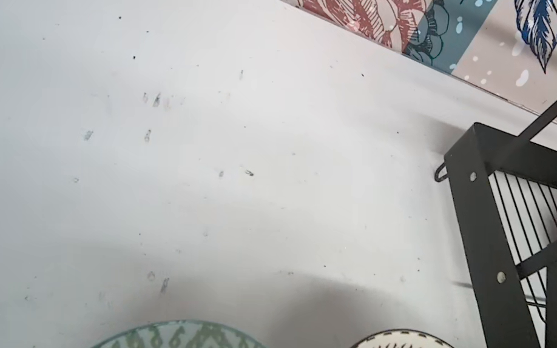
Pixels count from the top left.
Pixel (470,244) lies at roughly 34.8 centimeters from the camera.
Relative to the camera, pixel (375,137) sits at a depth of 43.2 centimeters.
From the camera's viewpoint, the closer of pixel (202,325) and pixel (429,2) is pixel (202,325).
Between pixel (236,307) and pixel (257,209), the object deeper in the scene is pixel (257,209).
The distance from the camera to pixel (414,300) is 33.8 centimeters.
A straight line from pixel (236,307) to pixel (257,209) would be 7.6 centimeters long.
